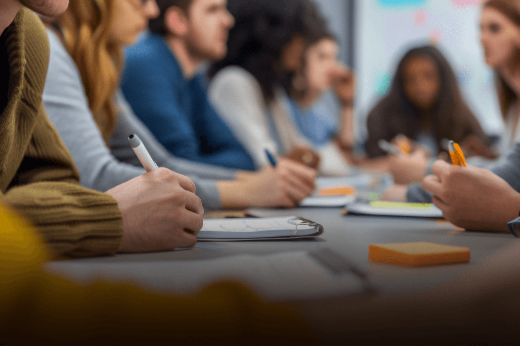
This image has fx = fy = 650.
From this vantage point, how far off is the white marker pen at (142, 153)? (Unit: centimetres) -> 80.2
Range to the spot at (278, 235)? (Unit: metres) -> 0.840
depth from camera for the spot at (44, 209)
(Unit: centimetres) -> 73.8
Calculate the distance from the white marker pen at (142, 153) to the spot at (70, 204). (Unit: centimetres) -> 10.6
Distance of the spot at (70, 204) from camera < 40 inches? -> yep
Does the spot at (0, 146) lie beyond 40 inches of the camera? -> nope
